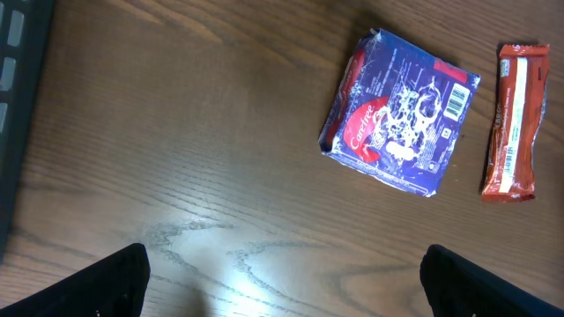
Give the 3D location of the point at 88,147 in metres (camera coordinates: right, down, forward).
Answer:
(-0.198, -0.012, 0.286)

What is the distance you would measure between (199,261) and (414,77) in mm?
286

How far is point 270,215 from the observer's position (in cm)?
31.7

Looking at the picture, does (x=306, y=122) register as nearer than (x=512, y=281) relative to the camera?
Yes

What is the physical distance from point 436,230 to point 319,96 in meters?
0.21

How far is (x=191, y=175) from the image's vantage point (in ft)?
0.99

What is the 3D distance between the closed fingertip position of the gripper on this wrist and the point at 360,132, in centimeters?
18.7

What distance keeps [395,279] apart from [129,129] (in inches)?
13.60

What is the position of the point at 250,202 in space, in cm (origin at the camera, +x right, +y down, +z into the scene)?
(-3.7, 4.7, 31.3)

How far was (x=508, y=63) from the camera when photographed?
32.1 cm

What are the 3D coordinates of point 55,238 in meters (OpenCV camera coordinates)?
(-0.235, 0.081, 0.291)

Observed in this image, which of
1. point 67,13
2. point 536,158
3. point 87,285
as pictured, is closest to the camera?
point 87,285

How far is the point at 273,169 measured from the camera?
312mm

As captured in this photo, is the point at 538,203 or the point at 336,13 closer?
the point at 336,13

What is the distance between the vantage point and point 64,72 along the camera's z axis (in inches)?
10.88

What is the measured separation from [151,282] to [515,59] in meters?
0.47

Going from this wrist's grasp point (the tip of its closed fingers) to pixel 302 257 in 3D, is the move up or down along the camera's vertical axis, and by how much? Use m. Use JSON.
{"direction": "down", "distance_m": 0.079}

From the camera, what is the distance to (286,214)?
31.9 centimetres

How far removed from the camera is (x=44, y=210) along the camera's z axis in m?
0.29

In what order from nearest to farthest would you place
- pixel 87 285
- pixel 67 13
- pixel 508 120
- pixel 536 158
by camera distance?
1. pixel 87 285
2. pixel 67 13
3. pixel 508 120
4. pixel 536 158

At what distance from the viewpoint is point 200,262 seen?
1.026 feet

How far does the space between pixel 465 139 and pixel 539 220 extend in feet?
0.50

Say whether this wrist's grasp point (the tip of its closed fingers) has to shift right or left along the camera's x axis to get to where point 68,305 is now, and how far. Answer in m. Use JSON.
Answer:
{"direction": "left", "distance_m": 0.048}

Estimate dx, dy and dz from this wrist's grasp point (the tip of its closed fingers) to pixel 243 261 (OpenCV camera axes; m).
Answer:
(-0.045, 0.081, 0.223)

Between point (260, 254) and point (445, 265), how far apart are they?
26.2 cm

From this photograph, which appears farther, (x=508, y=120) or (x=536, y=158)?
(x=536, y=158)

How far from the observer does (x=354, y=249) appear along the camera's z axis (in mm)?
334
